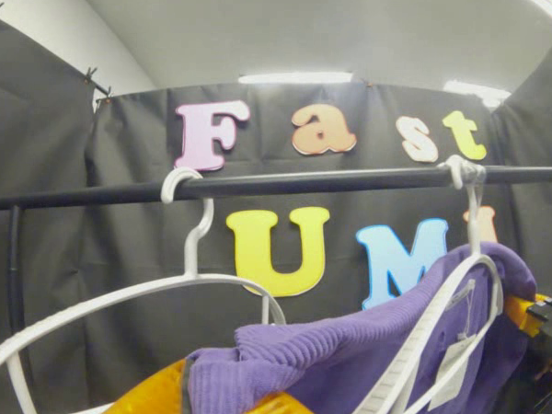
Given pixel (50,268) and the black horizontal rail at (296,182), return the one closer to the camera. the black horizontal rail at (296,182)
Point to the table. The camera can't see the table from here.
